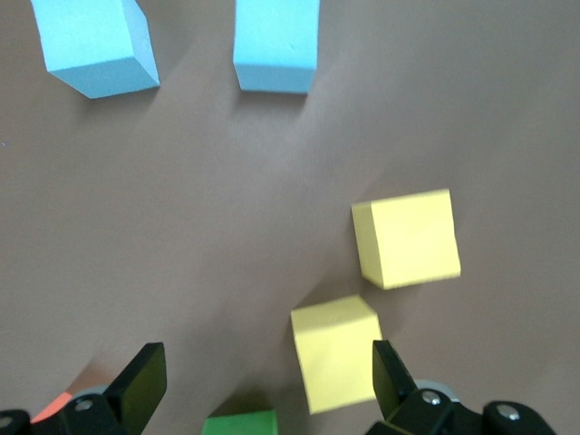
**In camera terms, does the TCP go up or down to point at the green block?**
down

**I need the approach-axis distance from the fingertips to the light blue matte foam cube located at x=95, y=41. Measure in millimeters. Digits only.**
98

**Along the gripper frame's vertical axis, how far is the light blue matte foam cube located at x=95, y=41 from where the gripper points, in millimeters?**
up 173

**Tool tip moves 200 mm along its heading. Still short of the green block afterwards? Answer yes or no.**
No.

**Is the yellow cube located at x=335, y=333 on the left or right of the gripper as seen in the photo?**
right

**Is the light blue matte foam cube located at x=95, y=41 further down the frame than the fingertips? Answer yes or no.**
No.

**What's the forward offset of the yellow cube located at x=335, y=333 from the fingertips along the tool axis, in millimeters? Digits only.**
87

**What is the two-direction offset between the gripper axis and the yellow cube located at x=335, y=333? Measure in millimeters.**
right 43 / down 33

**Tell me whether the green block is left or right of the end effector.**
left

